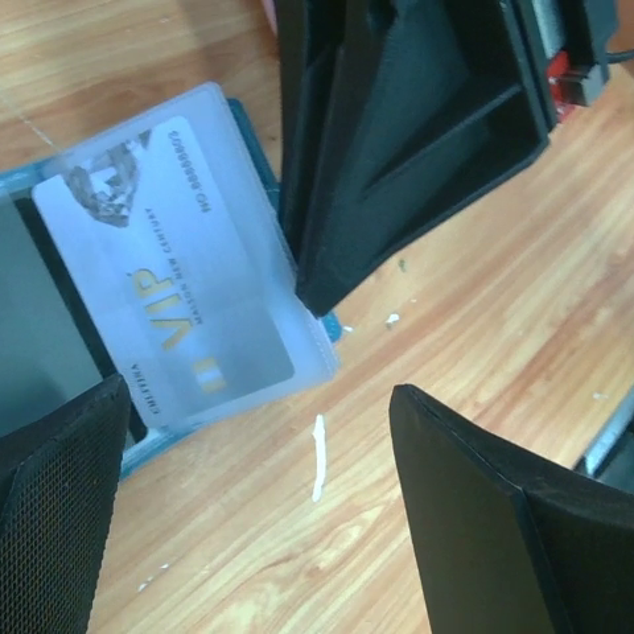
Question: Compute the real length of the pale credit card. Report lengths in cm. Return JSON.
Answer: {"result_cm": 9}

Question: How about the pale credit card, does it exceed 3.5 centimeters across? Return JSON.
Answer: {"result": true}

